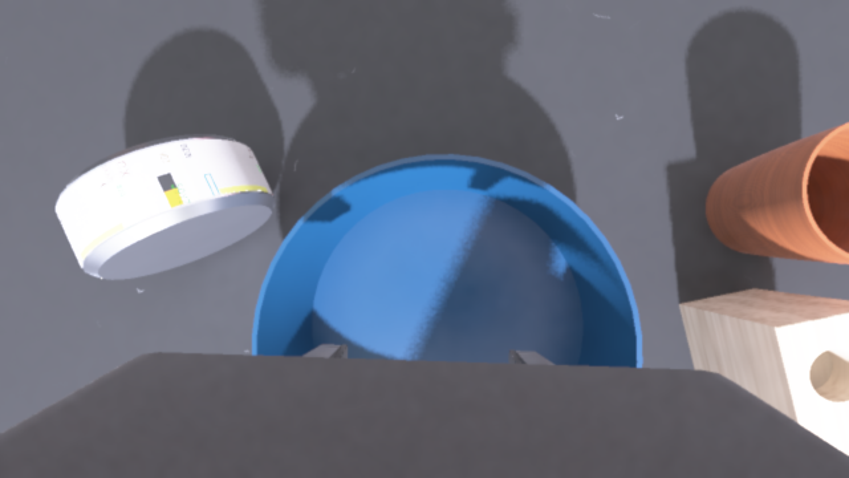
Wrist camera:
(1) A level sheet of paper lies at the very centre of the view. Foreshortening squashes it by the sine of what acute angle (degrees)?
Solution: roughly 86 degrees
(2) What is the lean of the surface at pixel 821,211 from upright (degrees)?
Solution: roughly 4 degrees
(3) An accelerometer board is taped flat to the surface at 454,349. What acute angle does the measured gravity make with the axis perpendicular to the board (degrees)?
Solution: roughly 0 degrees
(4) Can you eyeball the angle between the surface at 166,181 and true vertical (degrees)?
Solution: roughly 63 degrees
